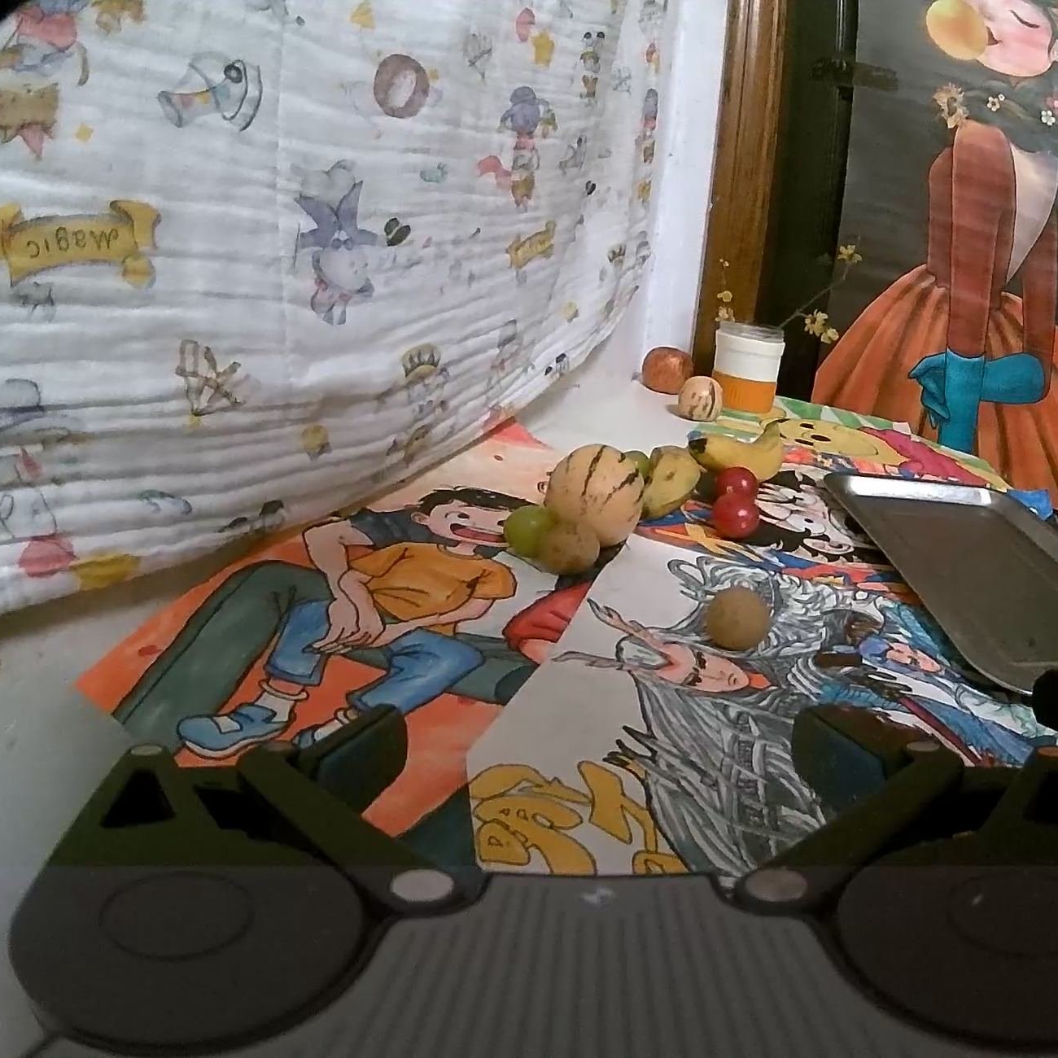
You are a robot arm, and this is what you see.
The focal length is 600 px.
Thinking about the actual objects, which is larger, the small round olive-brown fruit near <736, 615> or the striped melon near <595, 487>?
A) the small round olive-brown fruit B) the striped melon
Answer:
B)
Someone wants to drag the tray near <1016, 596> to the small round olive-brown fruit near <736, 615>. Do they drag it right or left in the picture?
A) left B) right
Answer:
A)
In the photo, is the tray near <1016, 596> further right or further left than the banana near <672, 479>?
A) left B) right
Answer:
B)
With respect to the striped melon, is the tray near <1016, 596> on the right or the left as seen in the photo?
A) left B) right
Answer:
B)
